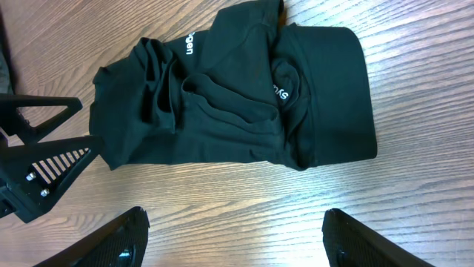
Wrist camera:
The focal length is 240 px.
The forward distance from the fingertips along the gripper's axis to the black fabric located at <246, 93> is 177 mm.
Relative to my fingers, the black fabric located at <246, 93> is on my right.
